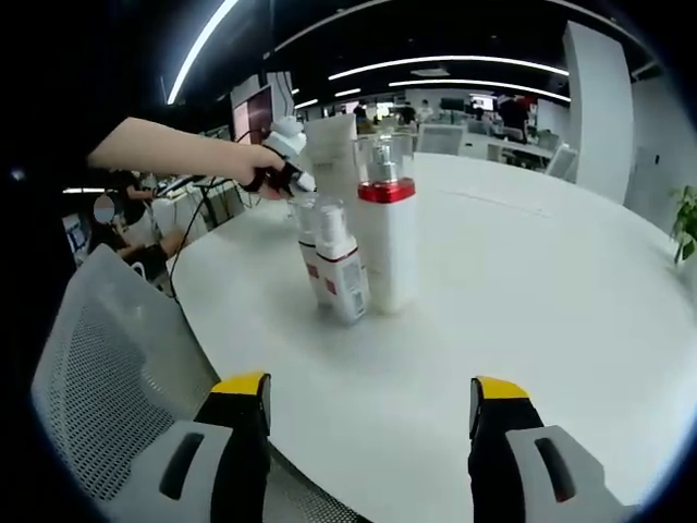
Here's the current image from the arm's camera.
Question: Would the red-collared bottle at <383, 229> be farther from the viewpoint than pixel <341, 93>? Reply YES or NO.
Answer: NO

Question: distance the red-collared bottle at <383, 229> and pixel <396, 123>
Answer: 5.009 meters

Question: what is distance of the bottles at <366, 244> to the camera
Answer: 0.191 meters

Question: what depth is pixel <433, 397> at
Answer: 0.156 meters

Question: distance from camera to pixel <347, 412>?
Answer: 0.154 meters

